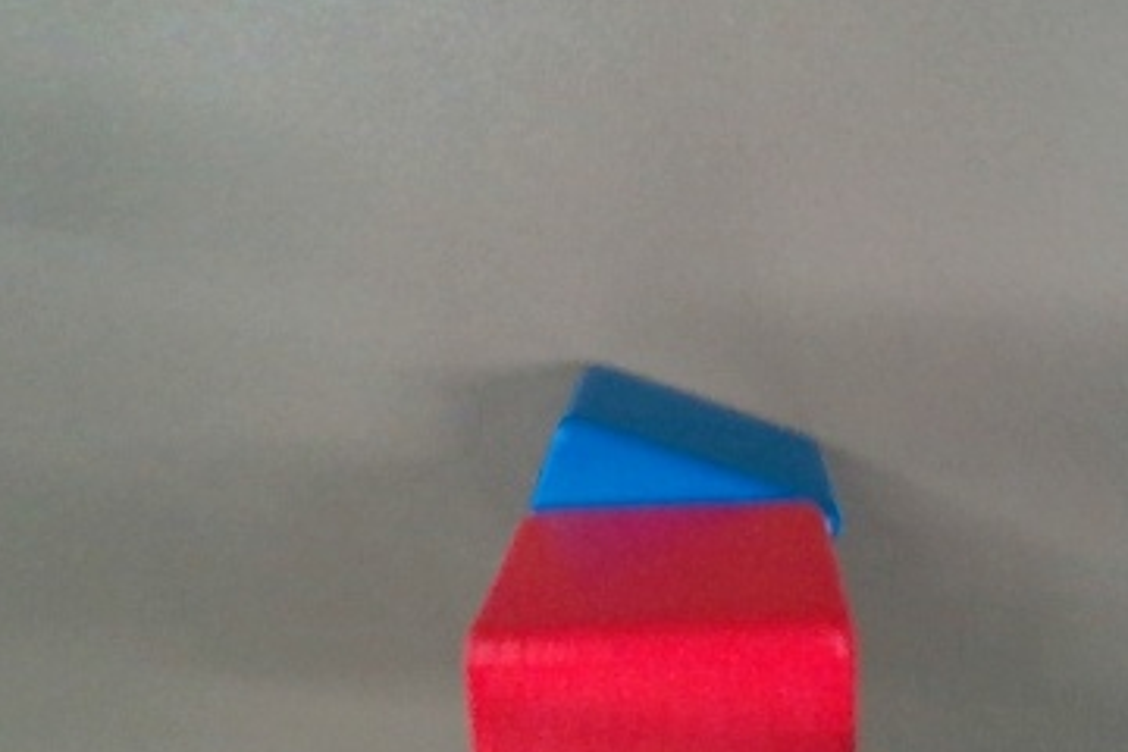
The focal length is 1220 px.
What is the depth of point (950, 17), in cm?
22.9
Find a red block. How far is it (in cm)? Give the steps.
Location: (659, 653)
Edge pixels: (473, 740), (852, 724)
Span in the image = √((852 - 473)² + (740 - 724)²) = 379 px
Physical span ≈ 4.8 cm
Depth = focal length × physical span / span in the image = 1220 × 4.8 / 379 = 15.5 cm
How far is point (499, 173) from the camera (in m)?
0.234
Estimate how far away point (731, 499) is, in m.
0.204
